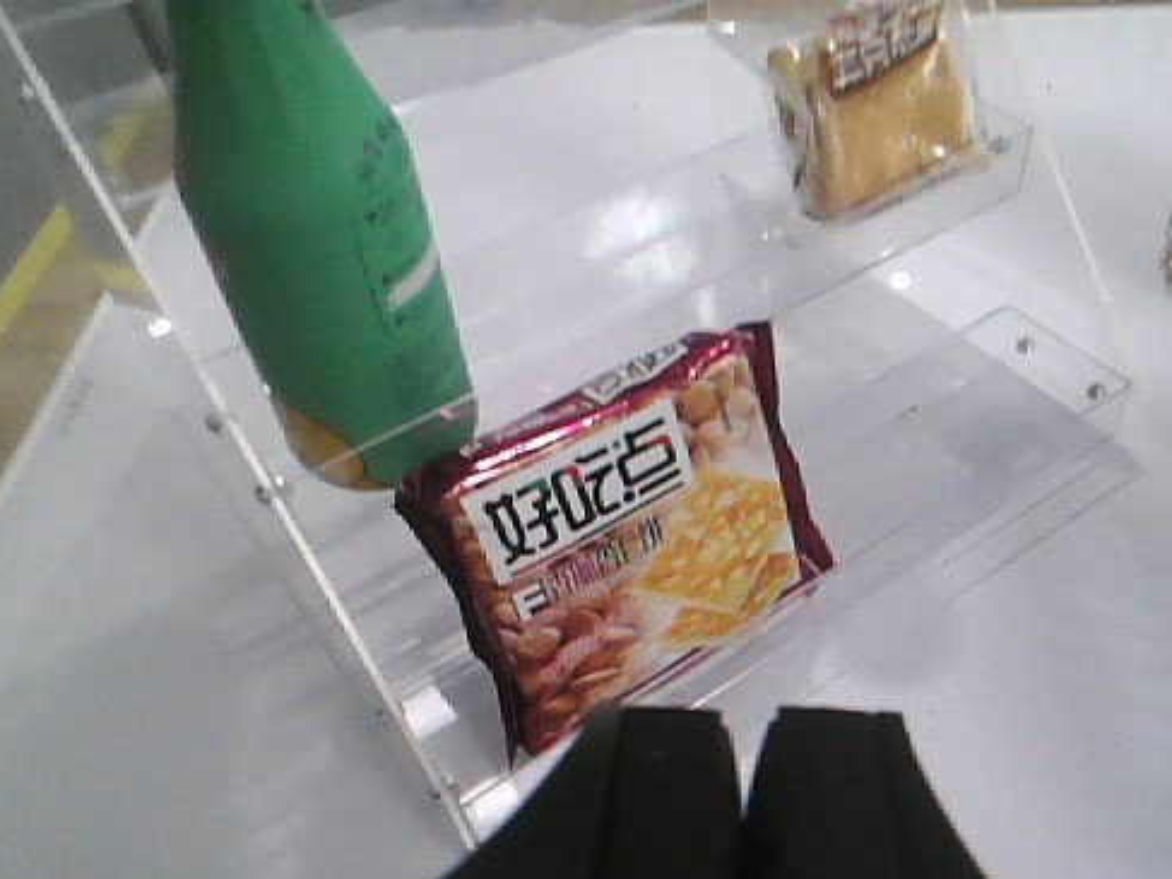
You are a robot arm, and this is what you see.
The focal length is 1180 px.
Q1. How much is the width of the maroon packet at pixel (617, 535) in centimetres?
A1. 13.6 centimetres

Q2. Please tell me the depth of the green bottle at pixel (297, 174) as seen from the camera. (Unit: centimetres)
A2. 32.4 centimetres

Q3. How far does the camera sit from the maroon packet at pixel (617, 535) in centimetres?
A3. 40.9 centimetres

